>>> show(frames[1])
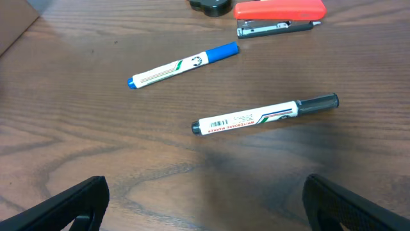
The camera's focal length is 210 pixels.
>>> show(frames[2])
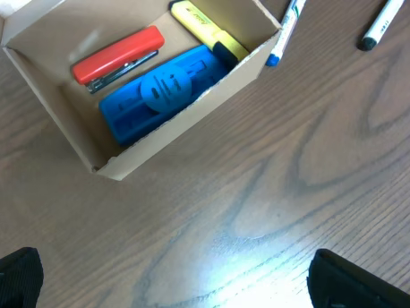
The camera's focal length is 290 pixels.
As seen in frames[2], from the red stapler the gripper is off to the right.
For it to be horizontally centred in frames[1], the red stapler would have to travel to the left.
